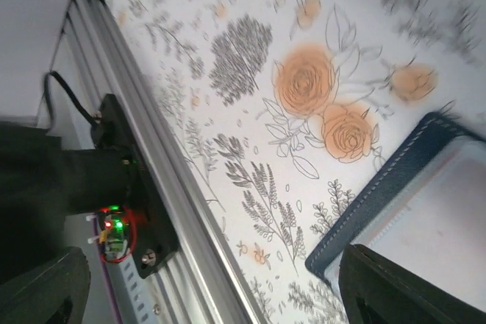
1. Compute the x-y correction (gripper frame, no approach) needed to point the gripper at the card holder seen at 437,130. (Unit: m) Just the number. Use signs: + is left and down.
-0.097, -0.020
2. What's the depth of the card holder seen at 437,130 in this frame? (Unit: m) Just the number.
0.138
